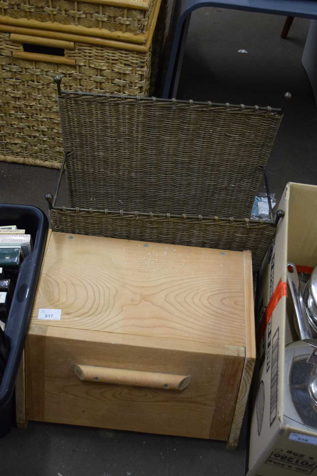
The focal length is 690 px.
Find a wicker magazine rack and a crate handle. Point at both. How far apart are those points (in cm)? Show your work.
Wicker magazine rack: pixel (164, 154), depth ~ 140.3 cm
Crate handle: pixel (132, 377), depth ~ 119.6 cm
Offset across the image ~ 41.6 cm
Depth offset = 140.3 - 119.6 = 20.7 cm
Distance = sqrt(offset across the image**2 + depth offset**2) = sqrt(41.6**2 + 20.7**2) = 46.5 cm
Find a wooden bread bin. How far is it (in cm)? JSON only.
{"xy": [140, 337], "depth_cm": 120.4}
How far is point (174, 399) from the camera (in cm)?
123.7
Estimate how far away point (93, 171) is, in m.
1.451
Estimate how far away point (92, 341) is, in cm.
119.5
